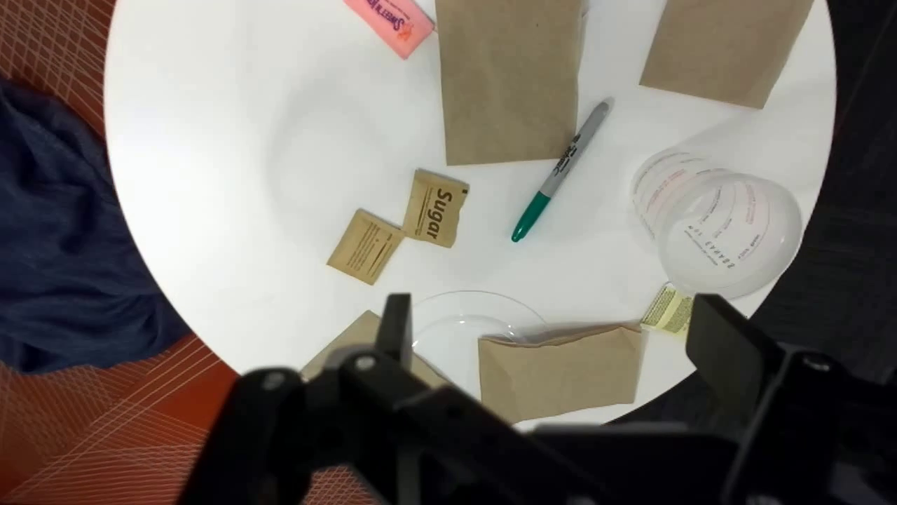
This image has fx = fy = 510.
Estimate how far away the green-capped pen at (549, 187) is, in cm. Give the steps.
Real size ~ 14.0 cm
Opposite edges: (513, 241), (610, 98)
Size in pixels = sqrt((610 - 513)**2 + (241 - 98)**2) = 173 px
Depth = focal length * real size / size in pixels = 510 * 14.0 / 173 = 41.3 cm
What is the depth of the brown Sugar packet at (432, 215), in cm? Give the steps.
Real size ~ 5.9 cm
Opposite edges: (426, 240), (443, 177)
Size in pixels = sqrt((443 - 426)**2 + (240 - 177)**2) = 65 px
Depth = focal length * real size / size in pixels = 510 * 5.9 / 65 = 46.3 cm
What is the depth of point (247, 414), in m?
0.10
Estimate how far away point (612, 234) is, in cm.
46.0
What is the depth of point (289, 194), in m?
0.44
